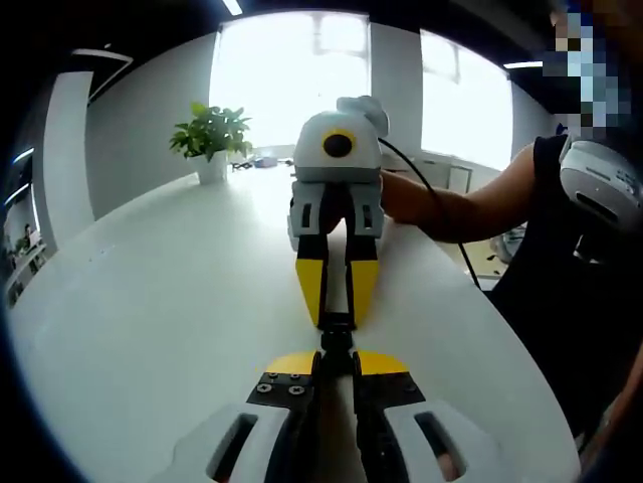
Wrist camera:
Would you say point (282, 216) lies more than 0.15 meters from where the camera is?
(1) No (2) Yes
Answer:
(2)
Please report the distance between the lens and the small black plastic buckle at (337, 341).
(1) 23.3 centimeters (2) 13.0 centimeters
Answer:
(2)
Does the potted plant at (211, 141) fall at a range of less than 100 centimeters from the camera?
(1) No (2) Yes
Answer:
(2)
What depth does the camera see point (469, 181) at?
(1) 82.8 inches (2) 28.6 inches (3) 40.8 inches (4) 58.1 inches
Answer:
(1)
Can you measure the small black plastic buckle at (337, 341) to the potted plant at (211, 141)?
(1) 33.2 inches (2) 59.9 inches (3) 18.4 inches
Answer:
(1)
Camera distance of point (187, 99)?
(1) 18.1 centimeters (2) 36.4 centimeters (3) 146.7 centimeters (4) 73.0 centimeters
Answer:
(3)
